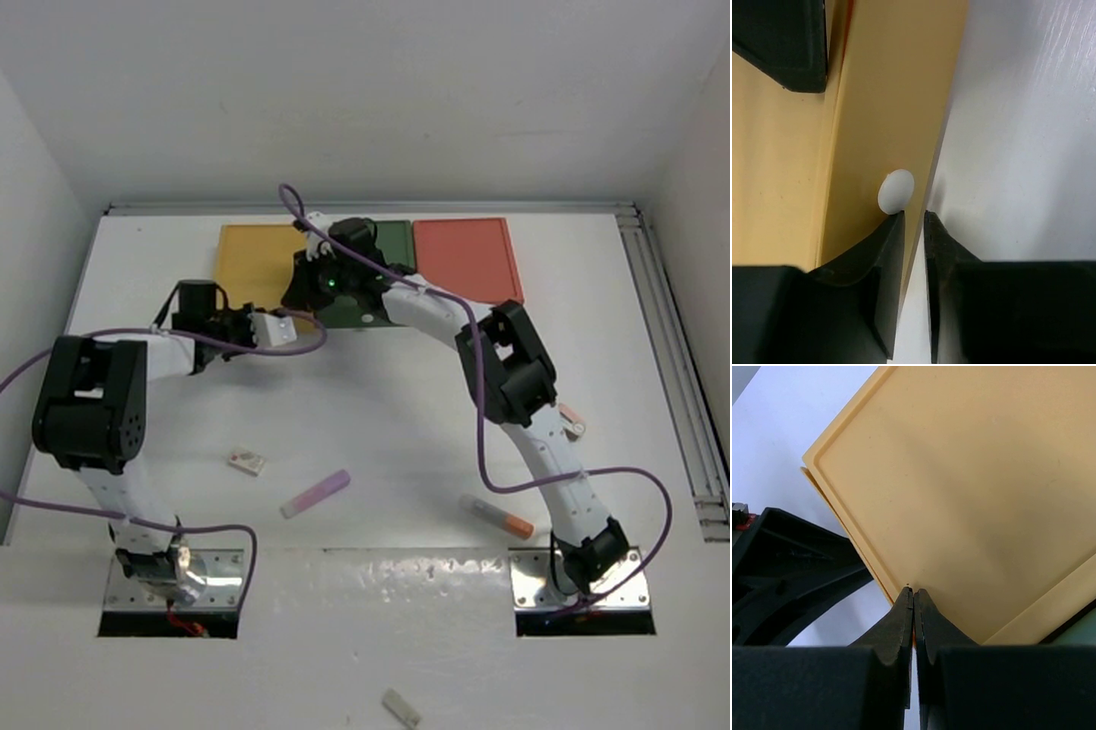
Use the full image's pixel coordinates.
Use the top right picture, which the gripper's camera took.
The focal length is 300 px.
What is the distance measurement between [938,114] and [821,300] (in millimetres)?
117

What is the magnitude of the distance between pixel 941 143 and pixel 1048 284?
0.135 meters

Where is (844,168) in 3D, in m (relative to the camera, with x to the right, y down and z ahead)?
(-0.026, -0.005, 0.112)

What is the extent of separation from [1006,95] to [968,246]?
8.2cm

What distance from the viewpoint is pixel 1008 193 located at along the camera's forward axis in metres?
0.146

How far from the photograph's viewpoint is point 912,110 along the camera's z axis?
0.426 feet

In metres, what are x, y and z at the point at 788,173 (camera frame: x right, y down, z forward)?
(-0.054, -0.004, 0.131)

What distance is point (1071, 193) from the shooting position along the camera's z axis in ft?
0.422

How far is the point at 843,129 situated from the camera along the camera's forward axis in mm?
106

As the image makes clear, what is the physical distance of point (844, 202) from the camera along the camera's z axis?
0.119 m

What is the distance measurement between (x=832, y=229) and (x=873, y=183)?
2.5cm

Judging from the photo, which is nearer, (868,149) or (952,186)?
(868,149)

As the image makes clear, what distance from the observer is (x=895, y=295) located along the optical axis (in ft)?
0.375

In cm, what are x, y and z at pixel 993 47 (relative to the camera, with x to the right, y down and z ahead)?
(3.8, -6.4, 13.9)

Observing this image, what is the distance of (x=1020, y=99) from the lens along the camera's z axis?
0.136m

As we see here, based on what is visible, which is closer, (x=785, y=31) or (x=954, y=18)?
(x=785, y=31)

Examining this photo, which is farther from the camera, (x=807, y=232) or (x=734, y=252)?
(x=734, y=252)

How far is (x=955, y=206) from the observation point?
0.165 metres

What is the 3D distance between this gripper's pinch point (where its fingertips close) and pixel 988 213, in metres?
0.040

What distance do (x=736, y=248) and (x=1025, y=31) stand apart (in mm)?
189

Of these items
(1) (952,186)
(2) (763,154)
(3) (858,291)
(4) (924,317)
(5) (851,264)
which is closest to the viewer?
(3) (858,291)

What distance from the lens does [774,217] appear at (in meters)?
0.144

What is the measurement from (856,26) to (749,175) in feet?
0.320

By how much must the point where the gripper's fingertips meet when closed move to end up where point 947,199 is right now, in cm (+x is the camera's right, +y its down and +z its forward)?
(2.0, -0.9, 1.8)

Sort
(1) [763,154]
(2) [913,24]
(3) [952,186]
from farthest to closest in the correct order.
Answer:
(3) [952,186] > (1) [763,154] > (2) [913,24]

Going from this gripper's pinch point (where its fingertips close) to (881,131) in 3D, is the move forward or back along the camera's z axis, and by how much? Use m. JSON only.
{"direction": "back", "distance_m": 0.030}

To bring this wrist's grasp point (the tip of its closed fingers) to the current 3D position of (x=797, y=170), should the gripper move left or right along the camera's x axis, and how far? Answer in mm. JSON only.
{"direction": "left", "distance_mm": 48}
